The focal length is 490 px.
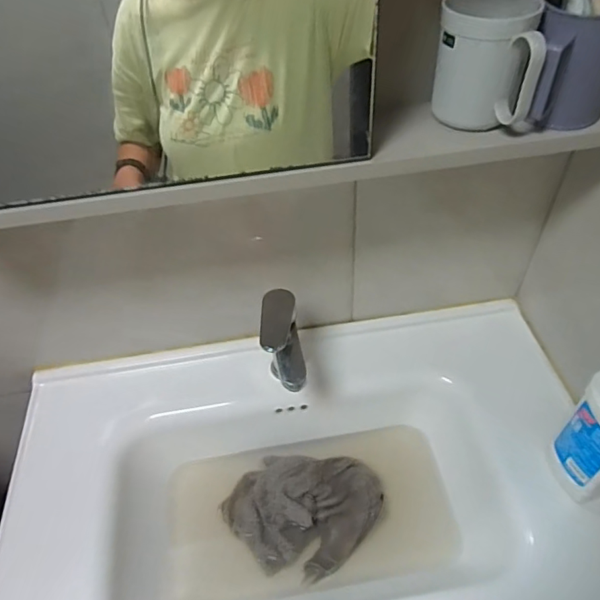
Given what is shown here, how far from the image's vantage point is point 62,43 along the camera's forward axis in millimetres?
1496

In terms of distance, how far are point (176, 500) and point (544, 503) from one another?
48.5cm

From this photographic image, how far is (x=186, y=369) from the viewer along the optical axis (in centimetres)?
73.4

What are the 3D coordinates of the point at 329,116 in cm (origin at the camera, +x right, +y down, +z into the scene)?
(5.4, -32.3, 89.2)

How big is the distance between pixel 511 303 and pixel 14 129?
157.3cm

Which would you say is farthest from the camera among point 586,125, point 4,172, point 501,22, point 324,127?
point 4,172

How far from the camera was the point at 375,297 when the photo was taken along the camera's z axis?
0.81 meters

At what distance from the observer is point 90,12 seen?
1.46m

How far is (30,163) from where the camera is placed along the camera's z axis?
1.67 meters

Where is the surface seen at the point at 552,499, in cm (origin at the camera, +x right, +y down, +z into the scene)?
(30.6, 24.2, 57.7)

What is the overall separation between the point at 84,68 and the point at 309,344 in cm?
128.5

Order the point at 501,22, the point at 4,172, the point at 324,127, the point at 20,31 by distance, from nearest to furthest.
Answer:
the point at 501,22 → the point at 324,127 → the point at 20,31 → the point at 4,172

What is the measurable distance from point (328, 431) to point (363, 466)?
0.264 ft

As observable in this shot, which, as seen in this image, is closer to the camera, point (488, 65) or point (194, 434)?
point (488, 65)

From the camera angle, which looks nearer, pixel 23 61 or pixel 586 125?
pixel 586 125

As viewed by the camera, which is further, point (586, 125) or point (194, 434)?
point (194, 434)

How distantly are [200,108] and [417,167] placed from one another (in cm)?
48.7

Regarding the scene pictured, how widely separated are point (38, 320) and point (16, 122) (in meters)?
1.07

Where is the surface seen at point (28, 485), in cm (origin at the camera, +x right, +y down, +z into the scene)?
(-34.1, 23.5, 60.7)

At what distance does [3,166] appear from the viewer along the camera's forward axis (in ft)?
5.40

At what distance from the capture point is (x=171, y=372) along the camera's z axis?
733mm

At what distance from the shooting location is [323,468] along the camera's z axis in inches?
28.17

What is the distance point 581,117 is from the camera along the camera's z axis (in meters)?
0.50
